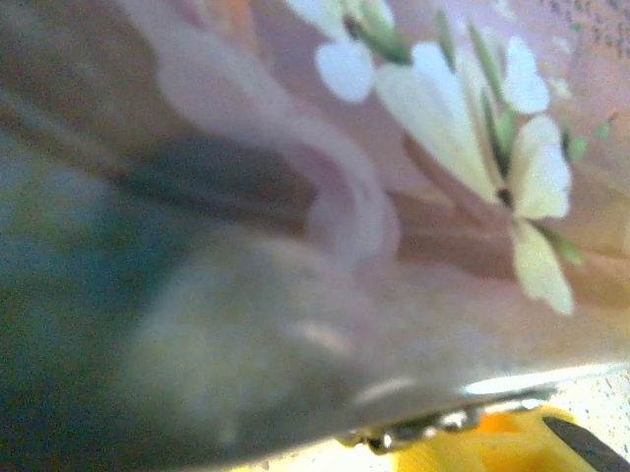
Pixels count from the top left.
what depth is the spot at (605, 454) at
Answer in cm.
about 5.4cm
